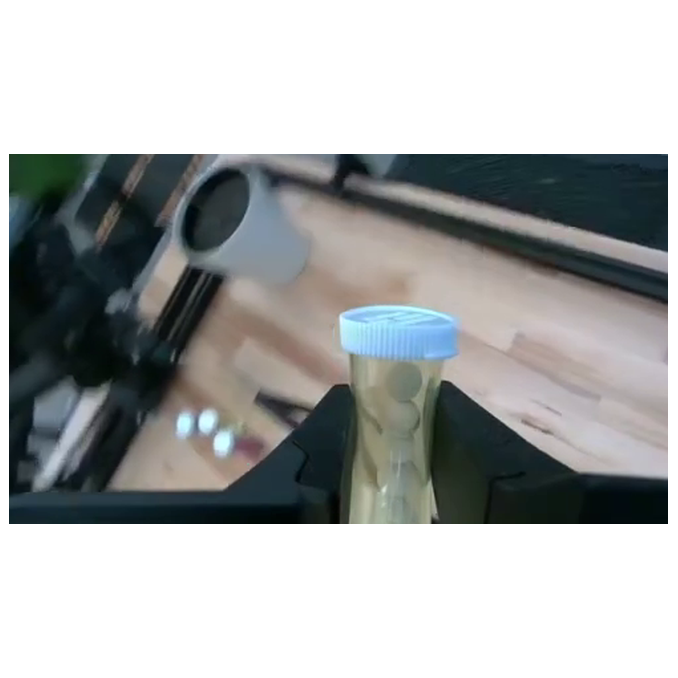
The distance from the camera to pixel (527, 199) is 28.3 inches.
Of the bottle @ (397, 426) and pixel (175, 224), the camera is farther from pixel (175, 224).
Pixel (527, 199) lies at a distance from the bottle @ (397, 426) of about 29.2 inches.
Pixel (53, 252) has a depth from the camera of 18.8 inches.
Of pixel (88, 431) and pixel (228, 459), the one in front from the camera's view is pixel (228, 459).
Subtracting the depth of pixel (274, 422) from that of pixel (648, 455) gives -7.7 inches.
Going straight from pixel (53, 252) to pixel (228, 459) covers 12.7 inches.
